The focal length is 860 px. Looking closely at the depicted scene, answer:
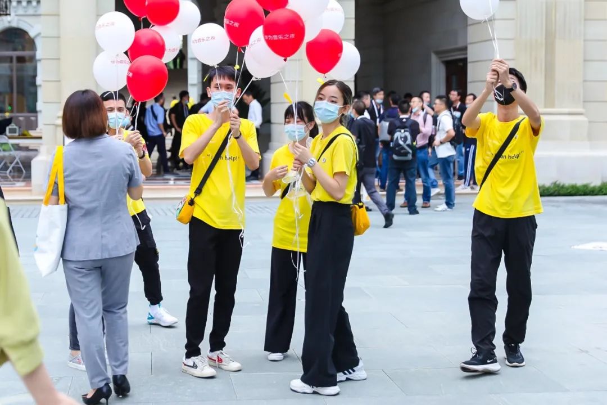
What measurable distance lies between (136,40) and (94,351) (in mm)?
2417

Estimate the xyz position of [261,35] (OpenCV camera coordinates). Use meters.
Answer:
(-0.27, -1.07, 5.53)

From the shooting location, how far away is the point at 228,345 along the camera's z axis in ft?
20.7

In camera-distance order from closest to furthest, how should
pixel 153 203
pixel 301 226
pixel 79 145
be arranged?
pixel 79 145
pixel 301 226
pixel 153 203

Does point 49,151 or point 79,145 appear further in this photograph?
point 49,151

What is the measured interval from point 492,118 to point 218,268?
2.09 m

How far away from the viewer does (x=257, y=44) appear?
555 centimetres

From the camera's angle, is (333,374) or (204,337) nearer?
(333,374)

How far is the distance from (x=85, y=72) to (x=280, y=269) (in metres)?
11.3

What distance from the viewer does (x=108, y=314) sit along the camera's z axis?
5098 mm

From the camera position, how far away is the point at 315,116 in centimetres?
595

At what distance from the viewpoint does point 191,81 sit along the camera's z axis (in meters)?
20.0

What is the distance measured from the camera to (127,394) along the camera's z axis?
5188 mm

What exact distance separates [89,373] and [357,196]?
12.0 feet

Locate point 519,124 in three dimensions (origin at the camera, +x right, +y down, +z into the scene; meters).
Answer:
(1.43, -0.52, 5.68)

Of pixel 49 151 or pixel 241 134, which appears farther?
pixel 49 151

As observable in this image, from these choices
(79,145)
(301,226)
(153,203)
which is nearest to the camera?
(79,145)

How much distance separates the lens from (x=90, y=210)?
489 centimetres

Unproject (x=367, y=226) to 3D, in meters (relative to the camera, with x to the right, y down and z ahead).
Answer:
(0.40, 0.15, 5.34)

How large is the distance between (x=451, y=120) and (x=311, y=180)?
9.68m

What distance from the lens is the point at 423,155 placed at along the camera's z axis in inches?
576

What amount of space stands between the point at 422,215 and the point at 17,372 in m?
11.9

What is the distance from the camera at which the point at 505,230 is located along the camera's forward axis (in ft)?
18.8
